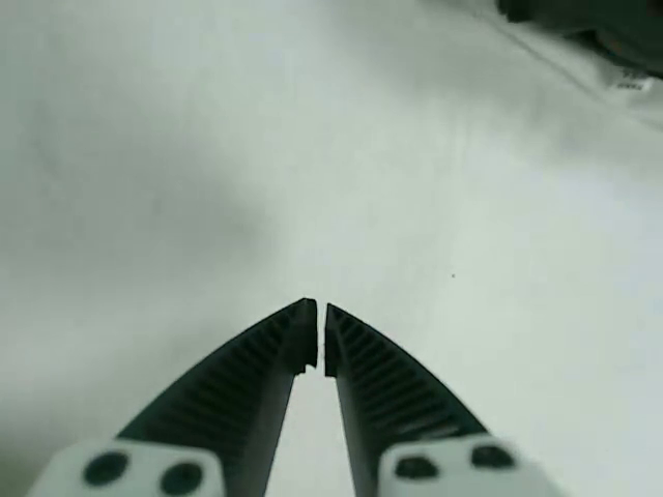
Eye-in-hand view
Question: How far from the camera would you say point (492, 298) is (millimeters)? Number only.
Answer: 169

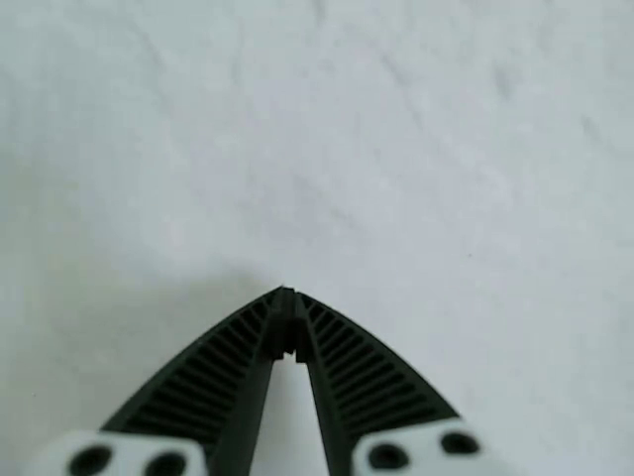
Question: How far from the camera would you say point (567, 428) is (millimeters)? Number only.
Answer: 130

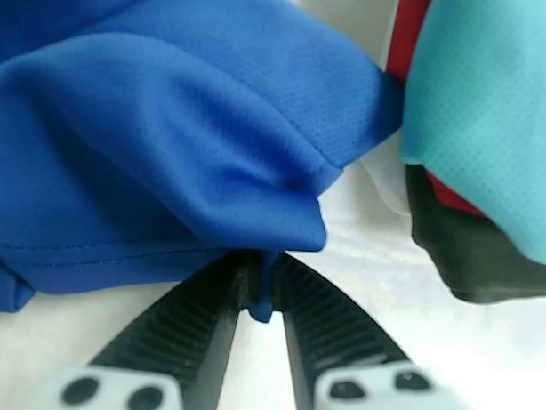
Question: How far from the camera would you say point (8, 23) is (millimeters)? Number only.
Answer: 117

